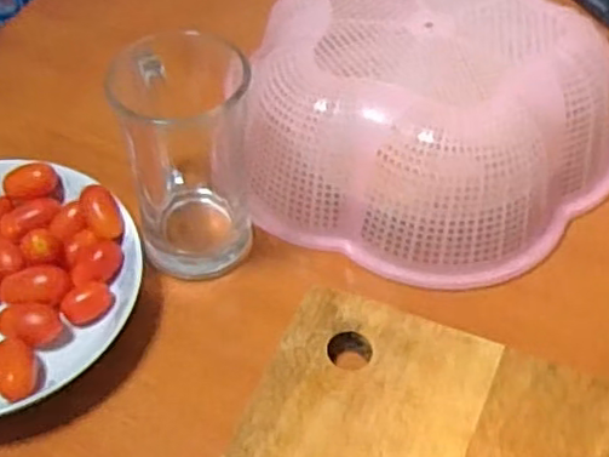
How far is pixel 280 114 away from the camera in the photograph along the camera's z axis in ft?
1.563

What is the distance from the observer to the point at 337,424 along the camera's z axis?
0.397 meters

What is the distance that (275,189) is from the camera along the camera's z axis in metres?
0.499

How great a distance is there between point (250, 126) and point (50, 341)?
0.178 metres

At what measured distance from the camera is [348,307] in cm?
44.3

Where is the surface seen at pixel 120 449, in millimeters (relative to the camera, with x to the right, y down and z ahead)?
(-99, 119, 404)

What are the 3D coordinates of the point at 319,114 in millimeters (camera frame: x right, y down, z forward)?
(8, -66, 468)

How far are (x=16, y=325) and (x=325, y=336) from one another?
0.583 feet

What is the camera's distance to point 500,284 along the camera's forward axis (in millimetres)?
492

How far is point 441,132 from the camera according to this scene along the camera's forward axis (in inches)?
17.69

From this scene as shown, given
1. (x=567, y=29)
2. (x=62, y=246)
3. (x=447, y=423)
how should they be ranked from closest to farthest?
(x=447, y=423) < (x=62, y=246) < (x=567, y=29)

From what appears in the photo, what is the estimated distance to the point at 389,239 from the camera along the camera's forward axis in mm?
481

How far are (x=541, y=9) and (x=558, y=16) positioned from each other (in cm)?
1.1

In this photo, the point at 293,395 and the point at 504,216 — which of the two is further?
the point at 504,216

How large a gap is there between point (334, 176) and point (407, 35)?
0.318 ft

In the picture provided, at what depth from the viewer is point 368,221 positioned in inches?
18.96

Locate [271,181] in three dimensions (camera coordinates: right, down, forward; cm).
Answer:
(-2.1, -2.9, 49.8)

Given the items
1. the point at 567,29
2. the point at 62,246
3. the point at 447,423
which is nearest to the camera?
the point at 447,423

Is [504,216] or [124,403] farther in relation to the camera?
[504,216]

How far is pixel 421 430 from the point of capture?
397mm

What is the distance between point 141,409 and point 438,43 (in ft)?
0.920

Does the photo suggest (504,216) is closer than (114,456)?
No
